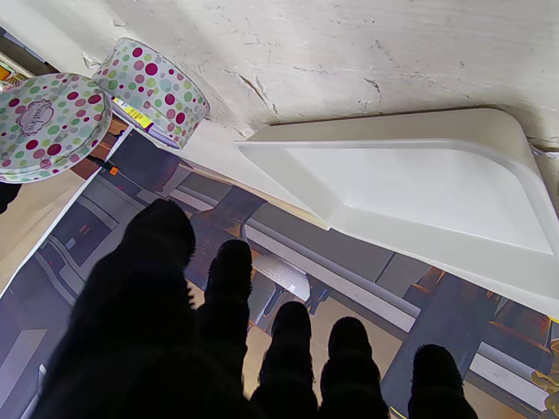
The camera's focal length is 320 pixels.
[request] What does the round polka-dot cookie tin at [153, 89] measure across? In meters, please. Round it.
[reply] about 0.07 meters
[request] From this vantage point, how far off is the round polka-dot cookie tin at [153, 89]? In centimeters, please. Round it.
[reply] about 36 centimeters
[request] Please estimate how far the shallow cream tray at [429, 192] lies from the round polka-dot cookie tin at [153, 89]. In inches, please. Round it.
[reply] about 12 inches
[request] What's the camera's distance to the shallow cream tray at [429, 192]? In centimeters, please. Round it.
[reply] about 30 centimeters
